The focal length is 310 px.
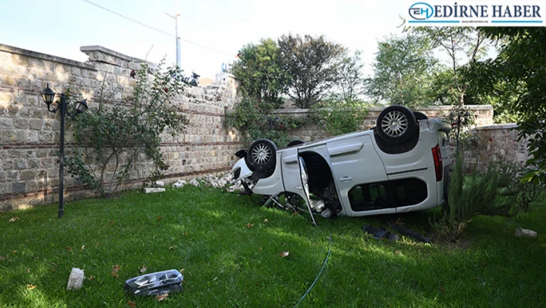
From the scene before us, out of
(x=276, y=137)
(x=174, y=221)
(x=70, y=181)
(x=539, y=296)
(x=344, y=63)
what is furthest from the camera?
(x=344, y=63)

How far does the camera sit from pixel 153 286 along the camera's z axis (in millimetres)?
2959

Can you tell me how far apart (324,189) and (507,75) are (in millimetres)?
3563

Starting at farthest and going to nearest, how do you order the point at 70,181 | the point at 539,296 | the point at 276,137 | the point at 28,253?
the point at 276,137, the point at 70,181, the point at 28,253, the point at 539,296

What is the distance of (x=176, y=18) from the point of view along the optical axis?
2222 cm

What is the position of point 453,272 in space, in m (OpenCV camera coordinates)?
(2.01, 1.32, 3.45)

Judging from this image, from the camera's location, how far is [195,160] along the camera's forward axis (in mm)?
11000

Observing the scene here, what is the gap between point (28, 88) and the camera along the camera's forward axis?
6.37 m

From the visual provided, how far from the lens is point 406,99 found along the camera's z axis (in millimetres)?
20156

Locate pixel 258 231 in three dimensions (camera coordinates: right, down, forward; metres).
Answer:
(-0.22, 1.21, 4.84)

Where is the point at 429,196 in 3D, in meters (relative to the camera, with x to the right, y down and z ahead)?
(2.35, 0.63, 4.62)

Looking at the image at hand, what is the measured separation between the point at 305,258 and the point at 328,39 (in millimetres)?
19128

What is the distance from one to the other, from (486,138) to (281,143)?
317 inches

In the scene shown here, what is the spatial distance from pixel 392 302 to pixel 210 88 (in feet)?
34.1

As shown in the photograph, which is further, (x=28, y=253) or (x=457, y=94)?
(x=457, y=94)

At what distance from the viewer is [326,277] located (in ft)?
11.0

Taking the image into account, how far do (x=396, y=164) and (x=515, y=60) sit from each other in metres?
2.07

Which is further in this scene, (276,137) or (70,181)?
(276,137)

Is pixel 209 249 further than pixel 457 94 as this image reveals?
No

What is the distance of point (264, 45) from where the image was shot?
20125mm

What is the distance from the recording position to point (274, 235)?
183 inches

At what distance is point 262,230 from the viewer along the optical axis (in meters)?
4.89

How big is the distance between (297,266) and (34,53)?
6775mm
